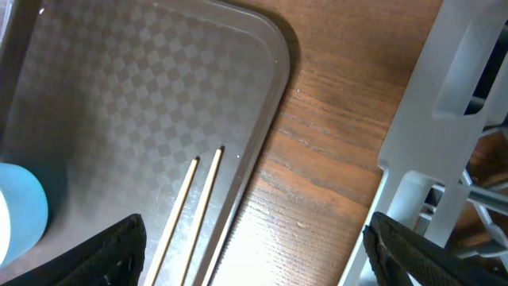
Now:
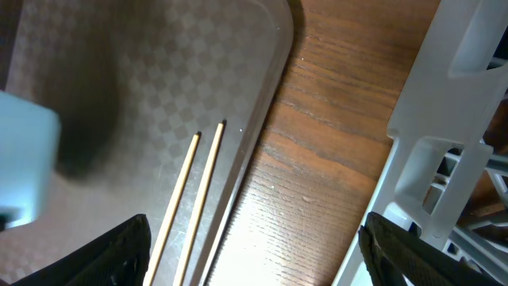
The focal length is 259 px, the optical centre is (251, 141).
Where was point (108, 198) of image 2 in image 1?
[105, 219]
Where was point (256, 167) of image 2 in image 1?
[252, 192]
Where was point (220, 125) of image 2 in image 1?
[218, 150]
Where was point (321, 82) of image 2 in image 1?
[315, 112]
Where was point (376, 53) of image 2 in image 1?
[367, 87]
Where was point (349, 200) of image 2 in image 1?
[342, 227]
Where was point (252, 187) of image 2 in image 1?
[247, 212]
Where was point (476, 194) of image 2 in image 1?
[462, 224]
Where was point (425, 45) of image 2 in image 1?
[412, 82]
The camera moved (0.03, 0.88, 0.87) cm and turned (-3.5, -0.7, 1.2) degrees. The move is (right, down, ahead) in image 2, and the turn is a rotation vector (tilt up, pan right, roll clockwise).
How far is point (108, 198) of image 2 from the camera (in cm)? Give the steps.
Same point in image 1: (105, 219)
Lens distortion: small
Without the rotation = (105, 219) rotated by (3.5, 0.7, -1.2) degrees = (113, 204)
Parallax in y = 204 − 198 = 6 px, too small to triangulate
Depth by eye ≈ 26.1 cm
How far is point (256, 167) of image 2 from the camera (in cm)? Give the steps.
Same point in image 1: (252, 192)
Lens distortion: small
Without the rotation = (252, 192) rotated by (3.5, 0.7, -1.2) degrees = (256, 176)
Parallax in y = 176 − 167 = 9 px, too small to triangulate
Depth by eye ≈ 22.4 cm
